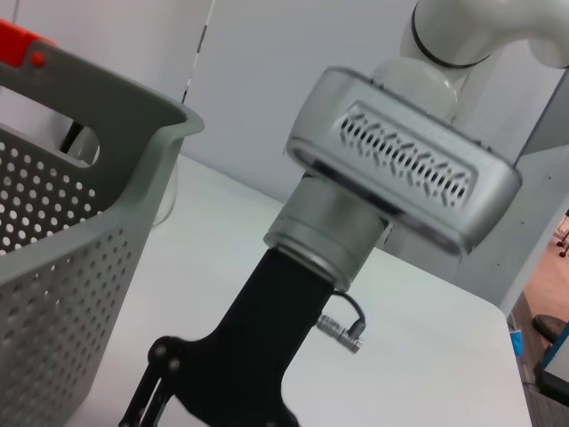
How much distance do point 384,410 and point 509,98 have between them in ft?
1.91

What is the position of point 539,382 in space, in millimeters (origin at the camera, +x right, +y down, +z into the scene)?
(1044, 666, 2193)

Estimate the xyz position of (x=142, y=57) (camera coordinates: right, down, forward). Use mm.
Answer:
(-187, -220, 752)

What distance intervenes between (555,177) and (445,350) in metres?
1.17

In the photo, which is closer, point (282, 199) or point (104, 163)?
point (104, 163)

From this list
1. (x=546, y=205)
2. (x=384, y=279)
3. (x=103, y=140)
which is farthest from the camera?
(x=546, y=205)

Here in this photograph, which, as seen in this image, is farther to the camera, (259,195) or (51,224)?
(259,195)

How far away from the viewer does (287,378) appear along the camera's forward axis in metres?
0.44

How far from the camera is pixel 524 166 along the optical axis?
1.57m

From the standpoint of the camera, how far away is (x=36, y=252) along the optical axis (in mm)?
186

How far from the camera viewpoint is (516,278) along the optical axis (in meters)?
1.64

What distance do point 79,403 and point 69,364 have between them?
0.06 m

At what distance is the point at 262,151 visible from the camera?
87.2 centimetres

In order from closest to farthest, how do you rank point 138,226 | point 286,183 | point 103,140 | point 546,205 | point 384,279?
point 138,226
point 103,140
point 384,279
point 286,183
point 546,205

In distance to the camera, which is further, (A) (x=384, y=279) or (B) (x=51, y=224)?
(A) (x=384, y=279)

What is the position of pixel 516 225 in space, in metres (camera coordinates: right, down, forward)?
(0.697, 0.025, 1.599)

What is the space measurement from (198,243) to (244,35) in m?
0.39

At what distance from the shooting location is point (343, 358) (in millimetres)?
500

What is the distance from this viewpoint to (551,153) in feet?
5.08

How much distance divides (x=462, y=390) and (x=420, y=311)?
0.478ft

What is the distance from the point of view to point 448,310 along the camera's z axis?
703mm

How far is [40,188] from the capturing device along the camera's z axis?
0.35 metres

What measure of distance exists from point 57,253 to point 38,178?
0.18 metres
